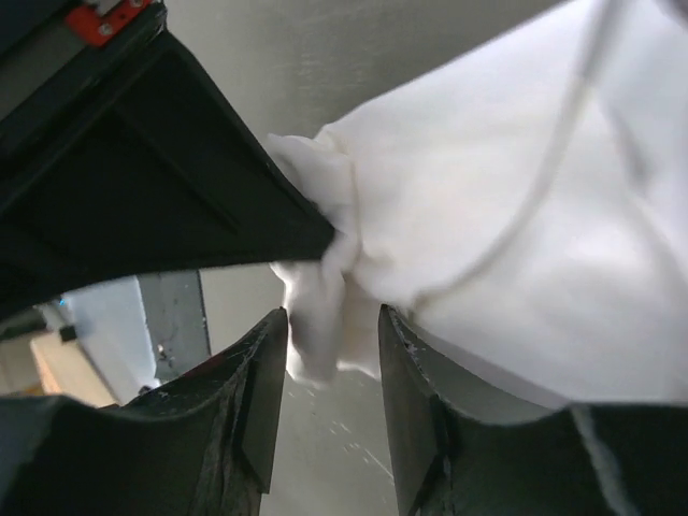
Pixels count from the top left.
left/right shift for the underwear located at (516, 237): 0.051 m to the right
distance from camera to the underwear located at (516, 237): 0.115 m
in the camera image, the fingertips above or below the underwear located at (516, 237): below
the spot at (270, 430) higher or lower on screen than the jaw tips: lower
